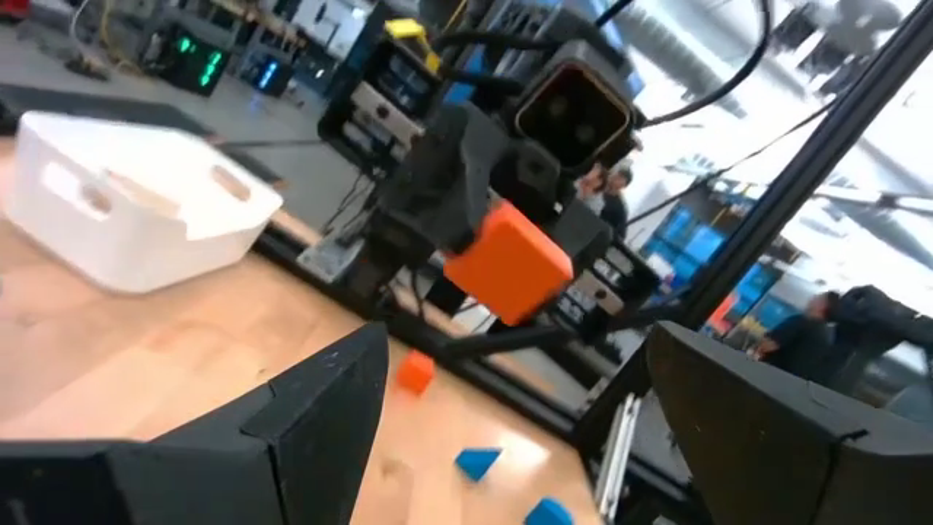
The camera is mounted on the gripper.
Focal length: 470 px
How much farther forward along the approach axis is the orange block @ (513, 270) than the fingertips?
Roughly 5.0 centimeters
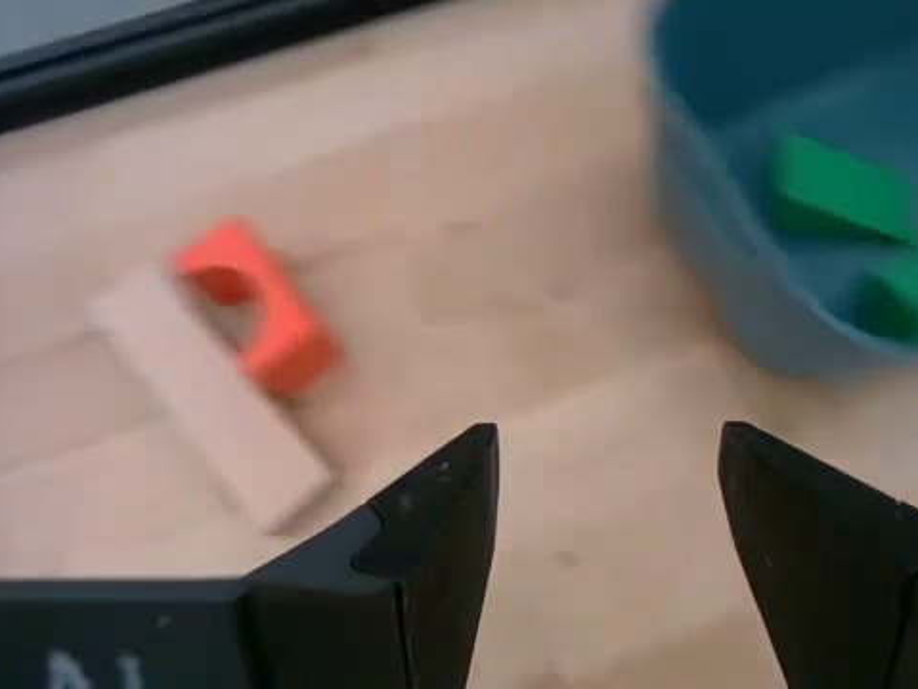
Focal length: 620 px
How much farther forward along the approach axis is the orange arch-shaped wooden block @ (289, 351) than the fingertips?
Roughly 10.2 centimeters
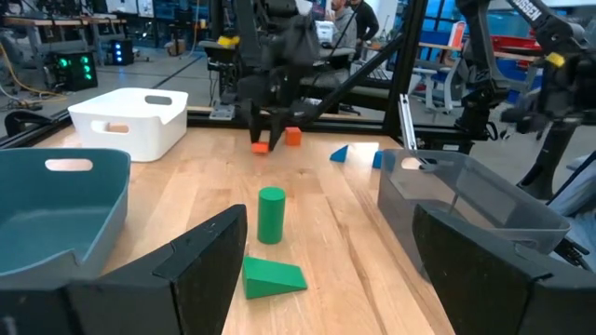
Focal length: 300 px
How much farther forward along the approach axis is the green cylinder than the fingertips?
Roughly 20.3 centimeters
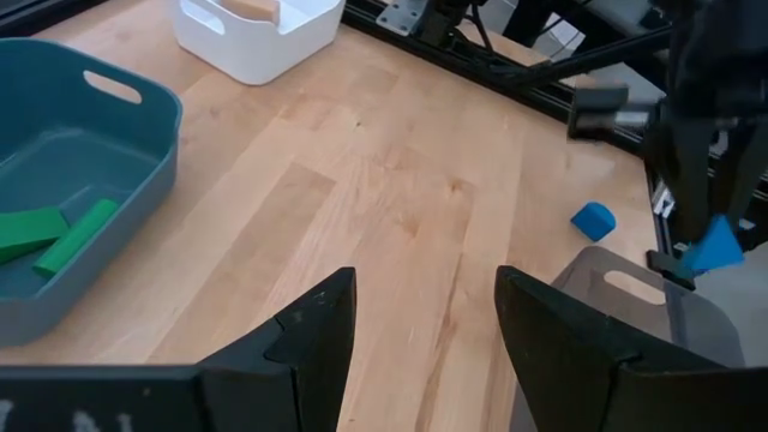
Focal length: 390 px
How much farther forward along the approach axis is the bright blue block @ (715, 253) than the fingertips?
Roughly 12.0 centimeters
